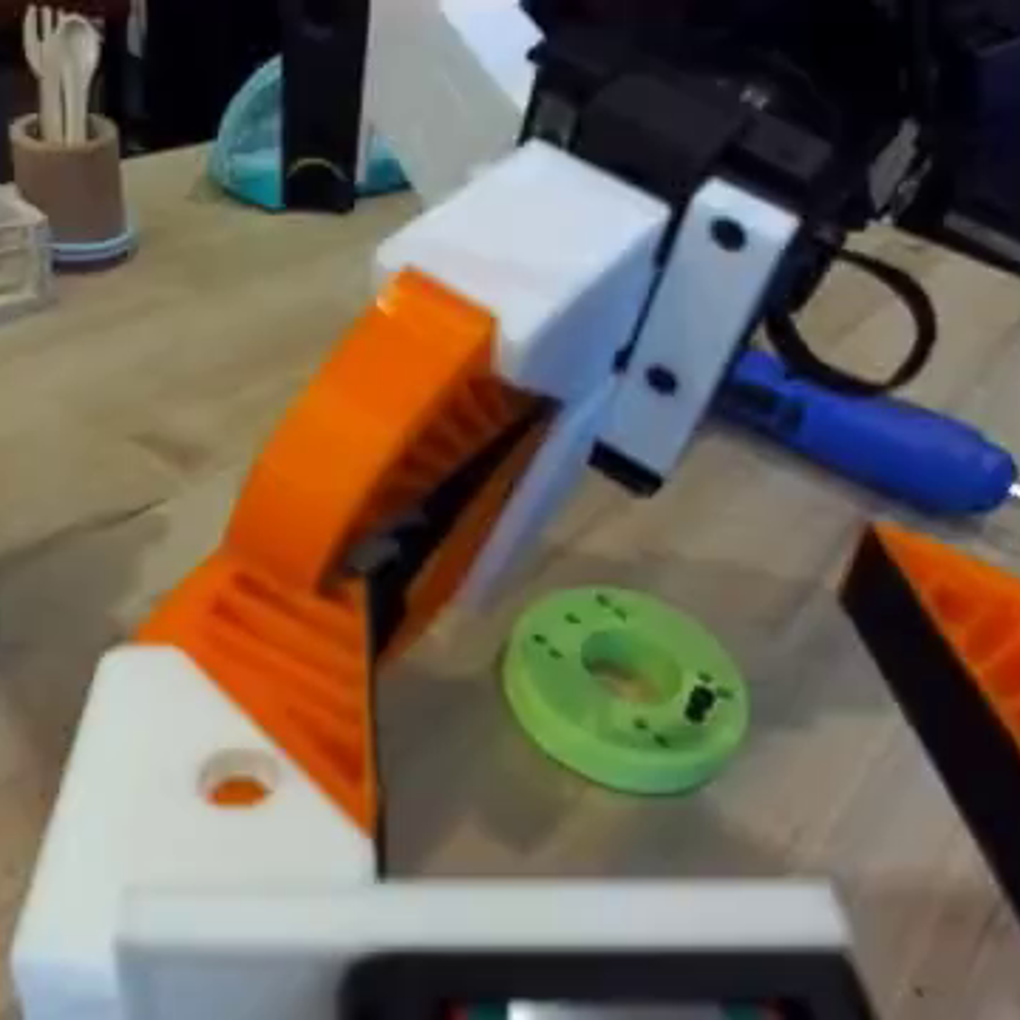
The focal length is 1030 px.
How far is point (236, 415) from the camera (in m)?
0.50
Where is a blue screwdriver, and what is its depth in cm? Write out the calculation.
Position in the image: (891, 443)
Edges: (874, 487), (908, 406)
Size in pixels = sqrt((908 - 874)^2 + (487 - 406)^2) = 88 px
Physical size: about 4.3 cm
Distance = focal length * physical size / size in pixels = 1030 * 4.3 / 88 = 50.3 cm
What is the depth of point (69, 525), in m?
0.42
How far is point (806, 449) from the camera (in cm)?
54.2
